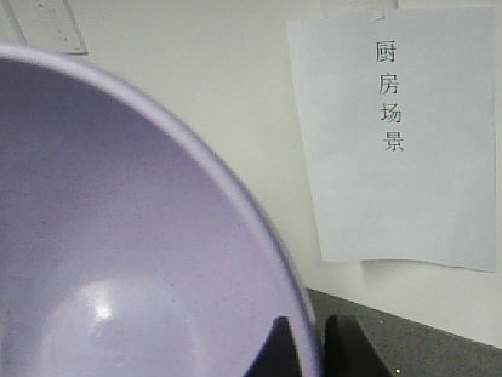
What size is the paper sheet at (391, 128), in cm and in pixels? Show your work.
True size ≈ 28.8 cm
Endpoints: (390, 11), (394, 259)
Size in pixels = √((394 − 390)² + (259 − 11)²) = 248 px
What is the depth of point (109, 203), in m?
0.150
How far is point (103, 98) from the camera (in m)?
0.125
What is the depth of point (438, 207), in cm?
67.4
